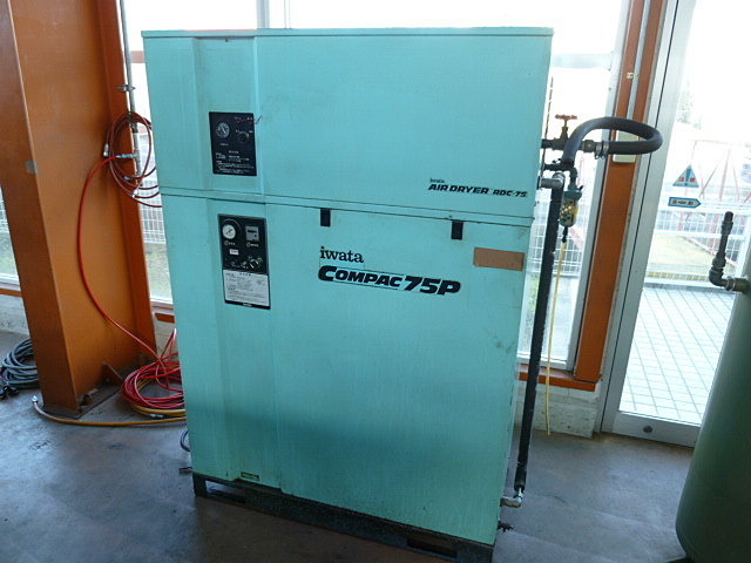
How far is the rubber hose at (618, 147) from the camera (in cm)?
160.6
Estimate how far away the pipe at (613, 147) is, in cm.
160.6
